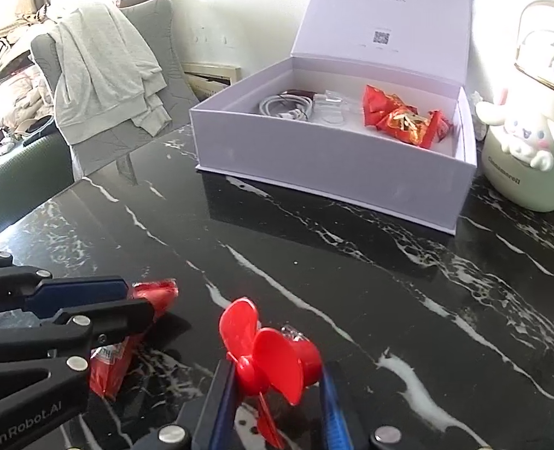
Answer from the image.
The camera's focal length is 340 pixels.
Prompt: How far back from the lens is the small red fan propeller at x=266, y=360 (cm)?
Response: approx. 9.9 cm

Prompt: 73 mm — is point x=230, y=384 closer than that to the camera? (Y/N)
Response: N

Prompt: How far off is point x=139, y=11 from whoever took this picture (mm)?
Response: approx. 821 mm

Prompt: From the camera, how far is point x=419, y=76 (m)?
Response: approx. 0.358 m

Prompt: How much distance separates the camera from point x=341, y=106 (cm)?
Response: approx. 37.5 cm

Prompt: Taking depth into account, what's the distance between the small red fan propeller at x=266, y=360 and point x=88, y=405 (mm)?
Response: approx. 116 mm

